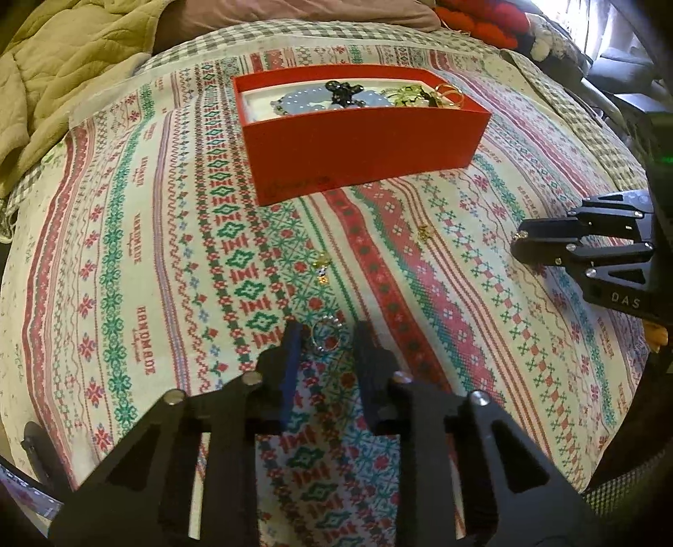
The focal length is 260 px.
> how far between the red box located at x=361, y=147 and the spot at x=493, y=248
Report lengths in cm. Roughly is fine. Number only.
11
> how far between the patterned knit blanket located at x=147, y=274 and the spot at x=513, y=293
Report lengths in cm. Roughly is fine. Number only.
22
> how far between the spot at x=418, y=158 and the spot at x=114, y=186
Report lengths in cm. Roughly is fine. Number only.
25
> how far between the spot at x=429, y=340 and the spot at x=171, y=163
Report lengths in cm. Roughly is fine. Number only.
22
> what is distance of the patterned knit blanket located at x=147, y=274 to the camera
Report lengths in cm. Roughly is fine. Number only.
13
